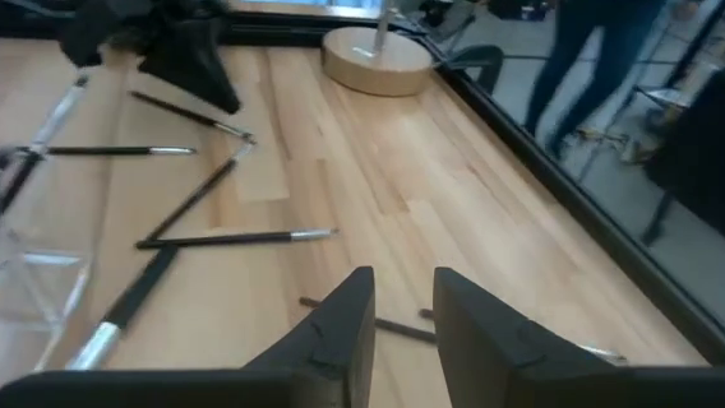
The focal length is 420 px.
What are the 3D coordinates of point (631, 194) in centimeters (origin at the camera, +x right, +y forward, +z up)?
(133.7, 202.5, 4.7)

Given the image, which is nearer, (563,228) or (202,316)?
(202,316)

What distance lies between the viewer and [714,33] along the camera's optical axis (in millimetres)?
2661

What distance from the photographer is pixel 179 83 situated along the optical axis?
35.2cm

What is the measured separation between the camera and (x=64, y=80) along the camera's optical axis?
41.7 centimetres

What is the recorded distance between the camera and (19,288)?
245 mm

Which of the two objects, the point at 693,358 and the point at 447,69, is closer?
the point at 693,358

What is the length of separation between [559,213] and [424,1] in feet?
9.210

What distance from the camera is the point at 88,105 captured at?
0.394m

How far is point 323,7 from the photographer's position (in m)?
0.687

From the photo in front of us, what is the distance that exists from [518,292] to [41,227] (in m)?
0.338

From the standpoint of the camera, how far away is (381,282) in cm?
29.1

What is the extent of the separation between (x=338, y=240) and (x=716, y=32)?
3466 millimetres

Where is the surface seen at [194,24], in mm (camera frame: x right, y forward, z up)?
(-138, 346, 148)

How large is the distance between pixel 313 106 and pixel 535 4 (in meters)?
4.180

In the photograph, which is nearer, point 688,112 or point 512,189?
point 512,189

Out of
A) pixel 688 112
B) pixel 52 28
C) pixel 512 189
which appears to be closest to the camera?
pixel 512 189

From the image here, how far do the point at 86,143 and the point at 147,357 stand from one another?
0.719 ft

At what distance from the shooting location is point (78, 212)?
11.60 inches

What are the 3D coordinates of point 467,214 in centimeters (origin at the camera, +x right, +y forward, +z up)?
(9.3, 36.2, -1.0)

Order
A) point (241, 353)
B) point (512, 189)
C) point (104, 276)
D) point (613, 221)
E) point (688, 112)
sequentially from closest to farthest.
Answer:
point (241, 353) < point (104, 276) < point (613, 221) < point (512, 189) < point (688, 112)

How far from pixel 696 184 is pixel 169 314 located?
7.922 ft

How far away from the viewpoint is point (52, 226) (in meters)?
0.283
